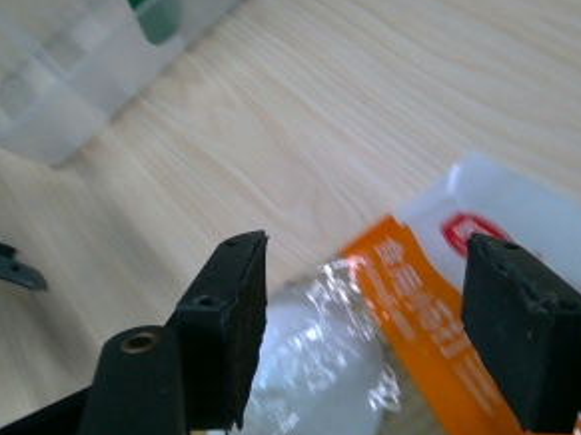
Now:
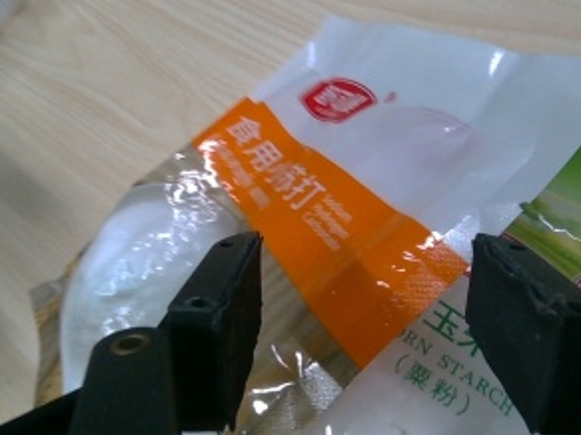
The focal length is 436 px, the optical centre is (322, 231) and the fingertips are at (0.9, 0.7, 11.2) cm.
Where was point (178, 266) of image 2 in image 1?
[321, 372]
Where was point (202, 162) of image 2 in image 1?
[349, 275]
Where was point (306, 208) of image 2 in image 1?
[456, 357]
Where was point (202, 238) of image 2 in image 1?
[346, 352]
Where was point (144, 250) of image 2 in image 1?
[292, 353]
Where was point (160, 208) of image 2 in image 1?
[308, 314]
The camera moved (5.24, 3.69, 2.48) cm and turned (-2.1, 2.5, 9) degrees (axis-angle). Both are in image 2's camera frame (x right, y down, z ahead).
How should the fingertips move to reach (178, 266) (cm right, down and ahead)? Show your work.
In image 1: (321, 372)
Lens distortion: small
Corrected for the turn = (321, 372) rotated by (2.1, -2.5, -9) degrees = (323, 355)
Parallax in x = 323 - 178 = 145 px
Pixels from centre = 323 - 322 = 1 px
Depth = (focal length * move right - pixels from centre * move ahead) / parallax = (436 * 5.24 - 1 * 2.48) / 145 = (2284.64 - 2.48) / 145 = 2282.16 / 145 = 15.7 cm
Right of the camera = (x - centre x) * depth / focal length = (178 - 322) * 15.7 / 436 = -5.2 cm
Down from the camera = (y - centre y) * depth / focal length = (266 - 231) * 15.7 / 436 = 1.3 cm
Offset = (right, down, depth) - fingertips = (-5.2, 1.3, 15.7) - (0.9, 0.7, 11.2) = (-6.1, 0.6, 4.5) cm
Between the fingers? no
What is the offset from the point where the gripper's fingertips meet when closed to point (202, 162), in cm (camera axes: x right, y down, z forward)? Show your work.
In image 1: (349, 275)
Lens distortion: small
Corrected for the turn = (349, 275) rotated by (2.1, -2.5, -9) degrees = (335, 256)
Parallax in x = 335 - 202 = 133 px
Pixels from centre = 335 - 322 = 13 px
Depth = (focal length * move right - pixels from centre * move ahead) / parallax = (436 * 5.24 - 13 * 2.48) / 133 = (2284.64 - 32.24) / 133 = 2252.4 / 133 = 16.9 cm
Right of the camera = (x - centre x) * depth / focal length = (202 - 322) * 16.9 / 436 = -4.7 cm
Down from the camera = (y - centre y) * depth / focal length = (162 - 231) * 16.9 / 436 = -2.7 cm
Offset = (right, down, depth) - fingertips = (-4.7, -2.7, 16.9) - (0.9, 0.7, 11.2) = (-5.6, -3.4, 5.7) cm
Between the fingers? no
